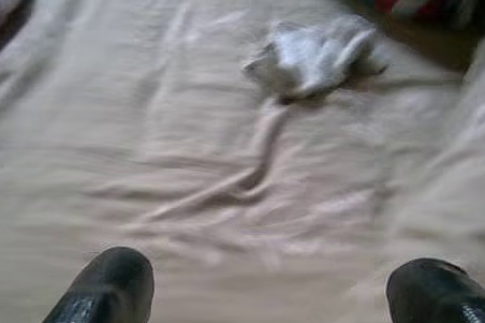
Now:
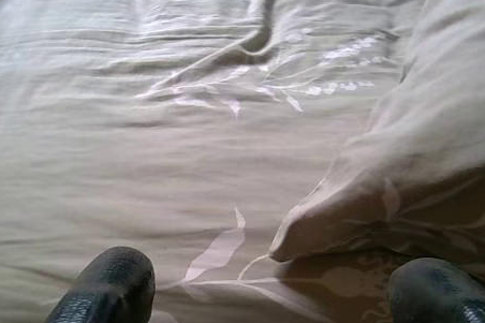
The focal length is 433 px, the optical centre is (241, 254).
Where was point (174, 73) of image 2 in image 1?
[165, 206]
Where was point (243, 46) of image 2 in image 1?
[237, 184]
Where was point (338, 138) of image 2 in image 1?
[305, 311]
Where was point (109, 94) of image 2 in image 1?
[97, 221]
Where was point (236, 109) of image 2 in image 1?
[213, 260]
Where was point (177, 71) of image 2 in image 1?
[169, 204]
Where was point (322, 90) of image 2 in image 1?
[303, 248]
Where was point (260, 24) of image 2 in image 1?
[259, 159]
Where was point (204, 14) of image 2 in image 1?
[209, 139]
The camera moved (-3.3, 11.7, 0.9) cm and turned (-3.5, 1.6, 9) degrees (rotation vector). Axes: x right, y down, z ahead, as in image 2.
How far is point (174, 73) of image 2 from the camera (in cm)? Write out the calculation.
Match in image 1: (165, 206)
Lens distortion: small
With the camera's turn undone = (165, 206) rotated by (3.5, -1.6, -9) degrees = (143, 192)
Parallax in y = 192 - 73 = 119 px
Pixels from centre = 192 - 254 = -62 px
Depth = (focal length · move down - pixels from centre · move ahead) / parallax = (433 · 11.7 - (-62) · 0.9) / 119 = (5066.1 - (-55.8)) / 119 = 5121.9 / 119 = 43.0 cm
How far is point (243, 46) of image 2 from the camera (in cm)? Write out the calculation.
Match in image 1: (237, 184)
Lens distortion: small
With the camera's turn undone = (237, 184) rotated by (3.5, -1.6, -9) degrees = (212, 159)
Parallax in y = 159 - 46 = 113 px
Pixels from centre = 159 - 254 = -95 px
Depth = (focal length · move down - pixels from centre · move ahead) / parallax = (433 · 11.7 - (-95) · 0.9) / 113 = (5066.1 - (-85.5)) / 113 = 5151.6 / 113 = 45.6 cm
